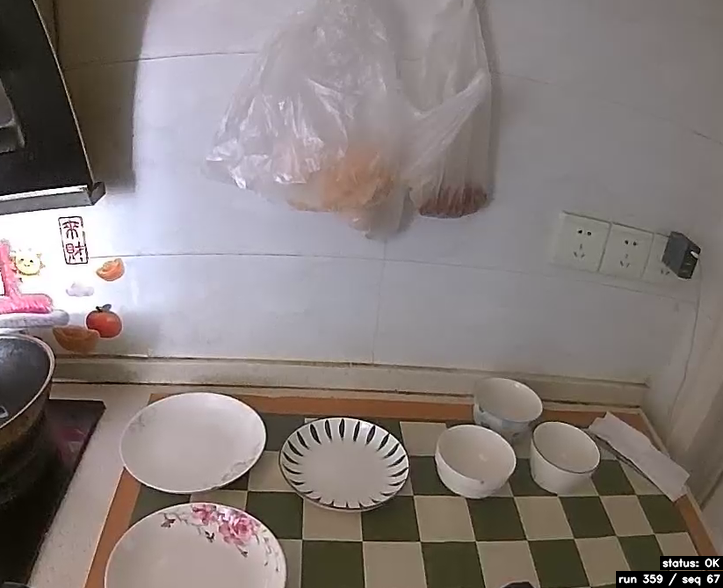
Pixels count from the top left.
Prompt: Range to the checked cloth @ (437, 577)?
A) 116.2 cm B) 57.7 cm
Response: B) 57.7 cm

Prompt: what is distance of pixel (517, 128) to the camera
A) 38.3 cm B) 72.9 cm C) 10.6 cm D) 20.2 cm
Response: B) 72.9 cm

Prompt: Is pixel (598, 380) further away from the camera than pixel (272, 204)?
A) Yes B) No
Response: A) Yes

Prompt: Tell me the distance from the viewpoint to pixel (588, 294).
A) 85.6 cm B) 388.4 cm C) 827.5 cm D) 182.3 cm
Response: A) 85.6 cm

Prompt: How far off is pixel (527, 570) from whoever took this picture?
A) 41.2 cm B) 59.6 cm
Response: B) 59.6 cm

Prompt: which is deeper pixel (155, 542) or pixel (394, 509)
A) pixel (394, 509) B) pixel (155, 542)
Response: A) pixel (394, 509)

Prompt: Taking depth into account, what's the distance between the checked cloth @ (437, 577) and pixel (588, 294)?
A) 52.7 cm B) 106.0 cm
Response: A) 52.7 cm

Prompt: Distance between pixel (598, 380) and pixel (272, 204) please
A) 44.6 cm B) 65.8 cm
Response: B) 65.8 cm

